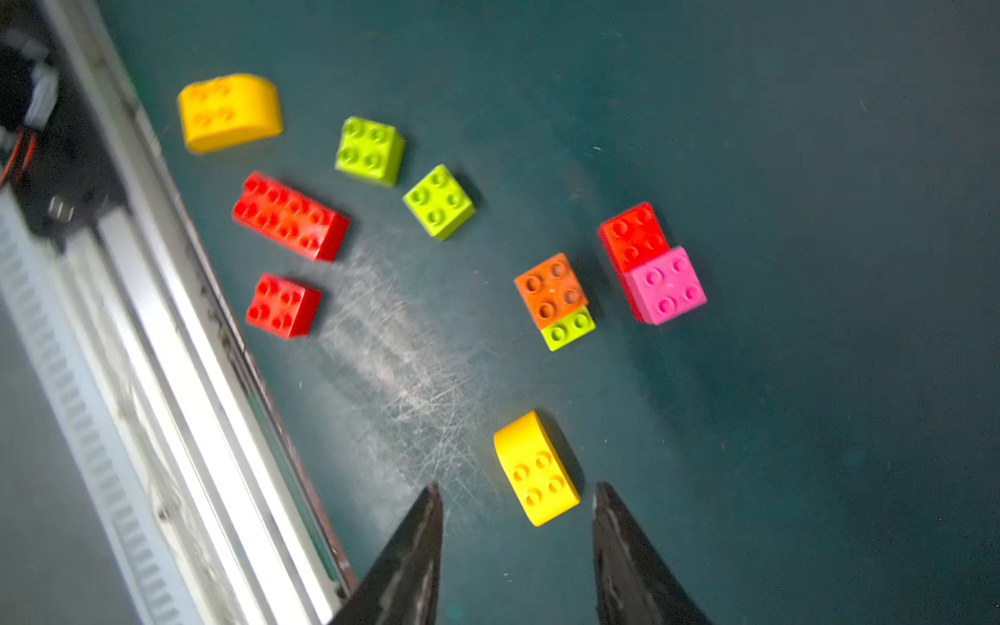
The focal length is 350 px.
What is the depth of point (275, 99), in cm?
25.6
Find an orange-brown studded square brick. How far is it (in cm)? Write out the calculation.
Position in the image: (550, 289)
Opposite edges: (537, 266), (565, 315)
Size in the image = √((565 - 537)² + (315 - 266)²) = 56 px
Real size ≈ 3.3 cm
Distance from the camera = focal length × real size / size in the image = 350 × 3.3 / 56 = 20.6 cm
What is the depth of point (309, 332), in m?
0.26
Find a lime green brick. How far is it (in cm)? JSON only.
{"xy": [370, 154], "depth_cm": 23.1}
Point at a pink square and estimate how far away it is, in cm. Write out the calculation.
Position in the image: (664, 285)
Opposite edges: (652, 260), (678, 315)
Size in the image = √((678 - 652)² + (315 - 260)²) = 61 px
Real size ≈ 3.3 cm
Distance from the camera = focal length × real size / size in the image = 350 × 3.3 / 61 = 18.9 cm
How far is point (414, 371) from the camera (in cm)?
25.0
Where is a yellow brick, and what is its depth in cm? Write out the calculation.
Position in the image: (529, 461)
Opposite edges: (510, 482), (558, 456)
Size in the image = √((558 - 510)² + (482 - 456)²) = 55 px
Real size ≈ 3.4 cm
Distance from the camera = focal length × real size / size in the image = 350 × 3.4 / 55 = 21.6 cm
